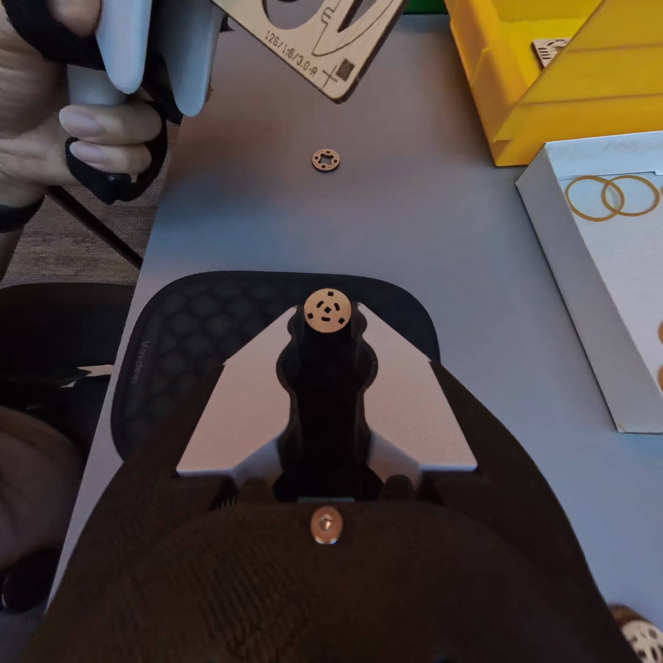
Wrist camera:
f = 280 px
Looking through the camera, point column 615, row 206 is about 208 mm away.
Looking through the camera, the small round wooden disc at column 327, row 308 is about 146 mm away.
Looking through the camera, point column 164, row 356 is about 156 mm away.
